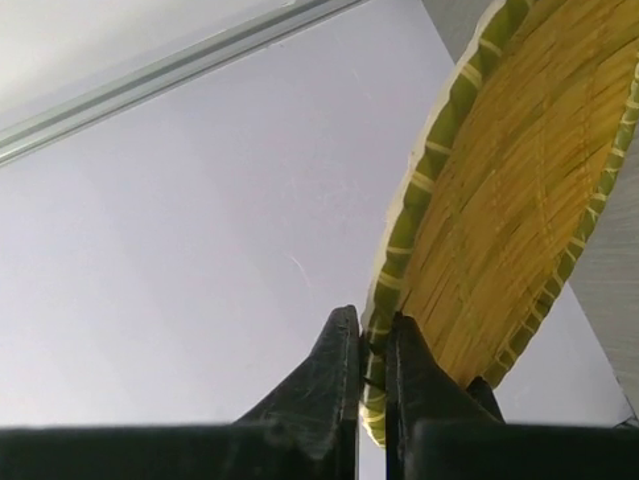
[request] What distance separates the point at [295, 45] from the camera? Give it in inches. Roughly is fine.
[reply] ~32 in
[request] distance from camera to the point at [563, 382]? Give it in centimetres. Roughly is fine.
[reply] ~79 cm
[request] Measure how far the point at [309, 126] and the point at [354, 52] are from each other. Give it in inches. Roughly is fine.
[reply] ~5 in
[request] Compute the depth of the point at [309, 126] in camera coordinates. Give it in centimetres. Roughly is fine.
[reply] ~80 cm
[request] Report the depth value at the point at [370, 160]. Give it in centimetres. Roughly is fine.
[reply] ~80 cm
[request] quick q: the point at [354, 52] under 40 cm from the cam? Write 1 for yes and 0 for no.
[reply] 0
